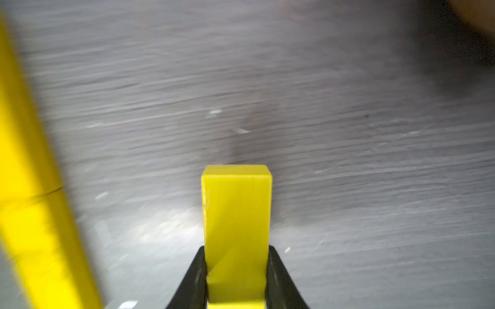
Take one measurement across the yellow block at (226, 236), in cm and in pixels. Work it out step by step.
True span: about 2.8 cm
Opposite edges: (204, 236), (268, 236)
Span in pixels = 268 - 204 = 64 px
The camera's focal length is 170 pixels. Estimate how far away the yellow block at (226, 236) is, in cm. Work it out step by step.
Depth = focal length * true span / span in pixels = 170 * 2.8 / 64 = 7.4 cm
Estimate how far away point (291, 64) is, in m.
0.091
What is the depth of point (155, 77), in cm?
9.3
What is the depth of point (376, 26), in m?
0.087
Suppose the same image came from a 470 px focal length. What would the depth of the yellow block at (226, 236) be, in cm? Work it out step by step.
Depth = focal length * true span / span in pixels = 470 * 2.8 / 64 = 20.6 cm
